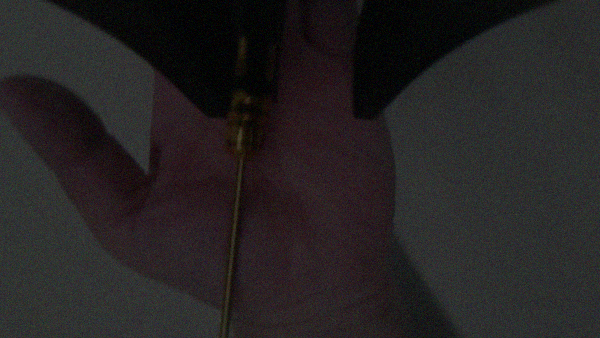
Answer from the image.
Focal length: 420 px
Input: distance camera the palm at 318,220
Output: 4.9 in.
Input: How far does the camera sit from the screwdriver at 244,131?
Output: 4.4 in.
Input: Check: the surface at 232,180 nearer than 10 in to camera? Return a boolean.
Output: True
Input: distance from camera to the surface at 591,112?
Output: 8.6 in.
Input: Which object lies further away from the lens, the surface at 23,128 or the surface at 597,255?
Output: The surface at 597,255.
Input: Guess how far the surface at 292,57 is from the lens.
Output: 4.7 in.
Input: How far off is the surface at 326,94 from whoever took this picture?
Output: 4.7 in.
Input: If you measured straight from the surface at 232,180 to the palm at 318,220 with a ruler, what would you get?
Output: 1.1 in.
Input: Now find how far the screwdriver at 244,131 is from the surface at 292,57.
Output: 1.0 in.
